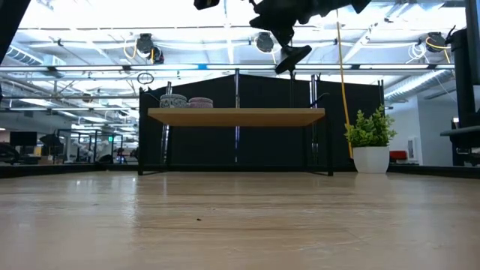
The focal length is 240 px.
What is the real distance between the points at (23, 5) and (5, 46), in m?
0.076
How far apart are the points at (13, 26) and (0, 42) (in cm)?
3.4
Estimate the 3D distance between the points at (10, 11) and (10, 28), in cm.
2.7
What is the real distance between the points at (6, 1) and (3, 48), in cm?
7.4
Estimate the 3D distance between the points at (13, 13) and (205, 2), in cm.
32.5
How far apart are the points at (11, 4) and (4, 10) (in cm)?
1.5
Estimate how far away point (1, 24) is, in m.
0.388
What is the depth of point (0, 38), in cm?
39.2
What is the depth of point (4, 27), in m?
0.392
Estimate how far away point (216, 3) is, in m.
0.510
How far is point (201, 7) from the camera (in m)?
0.492
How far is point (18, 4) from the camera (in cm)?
40.3
